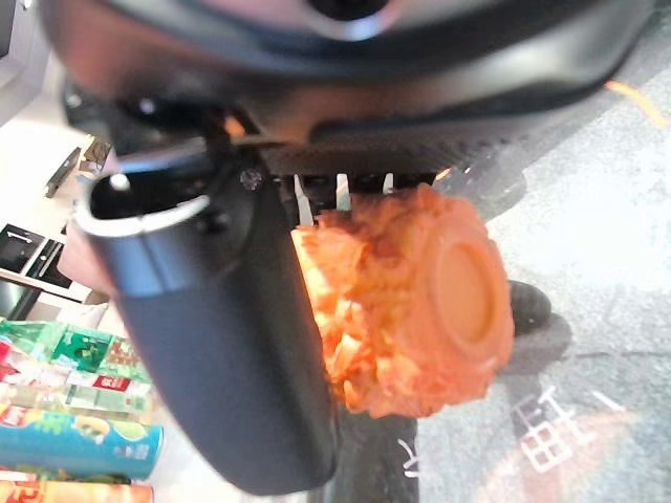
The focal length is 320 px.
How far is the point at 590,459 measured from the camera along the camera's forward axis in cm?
11.5

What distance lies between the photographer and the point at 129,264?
0.046 metres

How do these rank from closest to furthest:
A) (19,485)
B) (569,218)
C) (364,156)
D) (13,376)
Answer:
(364,156) < (569,218) < (19,485) < (13,376)

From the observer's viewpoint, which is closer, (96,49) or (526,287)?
(96,49)

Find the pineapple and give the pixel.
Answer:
(420,304)

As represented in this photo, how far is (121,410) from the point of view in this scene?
1.450 feet

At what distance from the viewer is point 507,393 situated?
14.6 cm

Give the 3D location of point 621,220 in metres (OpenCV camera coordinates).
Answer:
(0.125, -0.016, 0.139)

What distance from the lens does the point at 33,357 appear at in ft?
1.349

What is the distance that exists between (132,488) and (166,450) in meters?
0.048

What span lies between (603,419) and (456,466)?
0.067m

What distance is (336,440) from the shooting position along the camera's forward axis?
8.0 cm

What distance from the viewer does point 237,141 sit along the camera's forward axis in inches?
2.13

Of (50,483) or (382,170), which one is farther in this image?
(50,483)

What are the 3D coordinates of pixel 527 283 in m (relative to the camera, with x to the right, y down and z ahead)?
(0.096, 0.013, 0.159)

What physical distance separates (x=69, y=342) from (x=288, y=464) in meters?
0.515

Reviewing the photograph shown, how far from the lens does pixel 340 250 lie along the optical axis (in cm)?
9.8

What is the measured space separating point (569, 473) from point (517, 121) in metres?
0.137
